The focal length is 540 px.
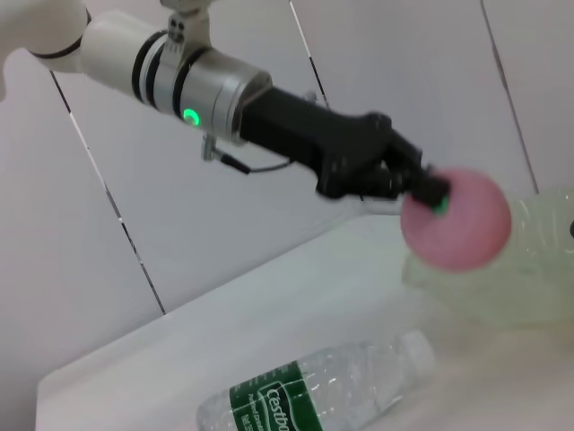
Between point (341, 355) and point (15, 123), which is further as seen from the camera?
point (15, 123)

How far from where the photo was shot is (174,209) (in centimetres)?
88.6

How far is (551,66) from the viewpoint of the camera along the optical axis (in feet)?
1.758

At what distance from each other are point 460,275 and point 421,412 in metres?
0.191

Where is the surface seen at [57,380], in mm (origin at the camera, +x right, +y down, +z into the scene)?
(-332, 230, 773)

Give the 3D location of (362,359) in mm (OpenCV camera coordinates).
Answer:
(51, 106, 403)

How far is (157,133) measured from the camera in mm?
857

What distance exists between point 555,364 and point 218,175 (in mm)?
623

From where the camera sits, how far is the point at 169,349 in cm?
72.0

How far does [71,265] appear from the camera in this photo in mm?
844

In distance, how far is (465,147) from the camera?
0.689 meters

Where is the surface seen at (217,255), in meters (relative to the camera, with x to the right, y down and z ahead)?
(-0.129, 0.066, 0.922)

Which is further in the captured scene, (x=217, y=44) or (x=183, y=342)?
(x=217, y=44)

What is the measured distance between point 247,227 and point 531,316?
1.833 ft

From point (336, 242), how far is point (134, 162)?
13.70 inches

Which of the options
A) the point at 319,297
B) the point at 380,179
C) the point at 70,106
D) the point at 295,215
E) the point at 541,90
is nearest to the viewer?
the point at 380,179

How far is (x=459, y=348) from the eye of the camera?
455 millimetres

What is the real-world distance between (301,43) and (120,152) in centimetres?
34.4

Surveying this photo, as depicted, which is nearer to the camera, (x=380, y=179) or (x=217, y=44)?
(x=380, y=179)

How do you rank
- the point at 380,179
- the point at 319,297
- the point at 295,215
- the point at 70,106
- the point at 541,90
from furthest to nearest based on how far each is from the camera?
the point at 295,215
the point at 70,106
the point at 319,297
the point at 541,90
the point at 380,179

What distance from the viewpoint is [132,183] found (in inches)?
33.78

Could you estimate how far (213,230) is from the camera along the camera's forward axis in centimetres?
91.3

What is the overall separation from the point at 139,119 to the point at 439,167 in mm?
456
